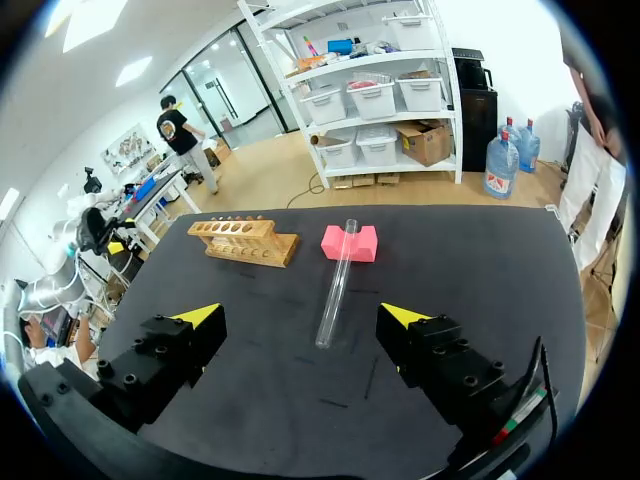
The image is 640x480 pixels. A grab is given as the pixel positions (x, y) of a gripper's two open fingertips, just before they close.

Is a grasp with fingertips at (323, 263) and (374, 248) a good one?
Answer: No

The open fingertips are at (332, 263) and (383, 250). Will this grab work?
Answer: Yes

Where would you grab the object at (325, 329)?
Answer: [[326, 281], [354, 286]]

